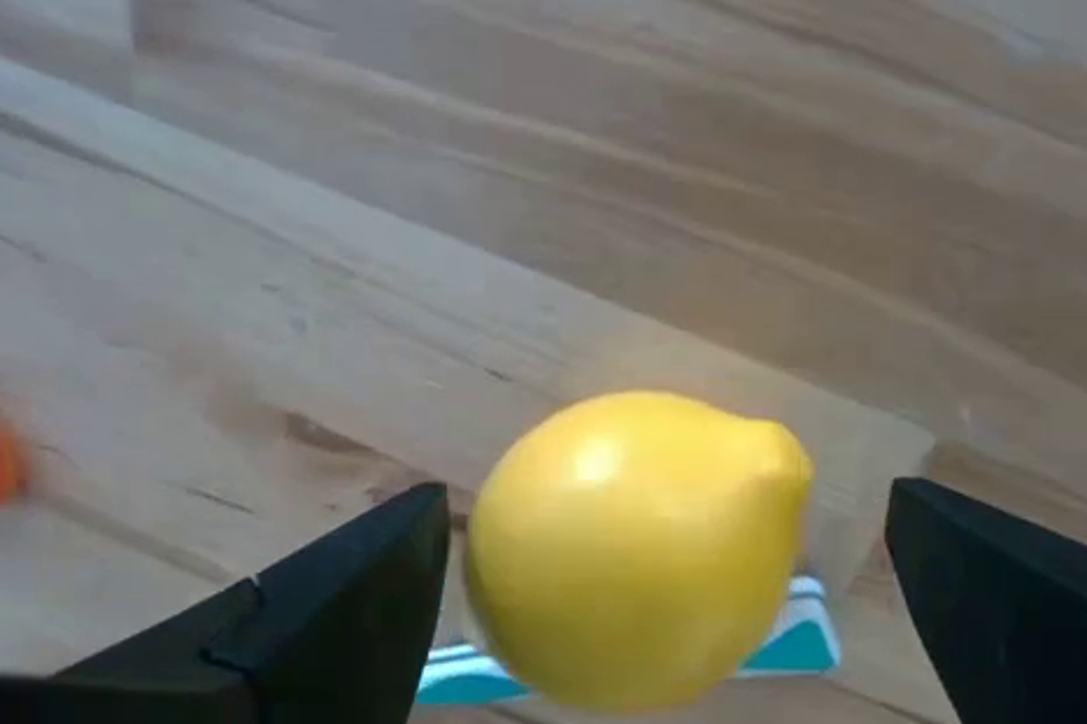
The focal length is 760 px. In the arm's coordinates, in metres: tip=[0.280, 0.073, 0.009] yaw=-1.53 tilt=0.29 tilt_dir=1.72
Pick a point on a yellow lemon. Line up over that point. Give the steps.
Yellow lemon: at (634, 531)
Spot straight below the gripper: (683, 503)
Offset right in the image ≈ -0.003 m
Offset up in the image ≈ 0.005 m (measured in the arm's xy plane; from this camera angle, the point appears below the landing spot)
Image right, in the arm's axes = (cos(yaw), sin(yaw)) = (cos(-1.53), sin(-1.53)) = (0.041, -0.999)
Image up, in the arm's axes = (-sin(yaw), cos(yaw)) = (0.999, 0.041)
Move = offset right × image right + offset up × image up = -0.003 × (0.041, -0.999) + 0.005 × (0.999, 0.041) = (0.005, 0.003) m
Target = tip + move = (0.280, 0.073) + (0.005, 0.003) = (0.285, 0.076) m
Distance to move = √(0.005² + 0.003²) = 0.006 m
Already lined up (within 0.02 m)? 0.006 < 0.02, so yes
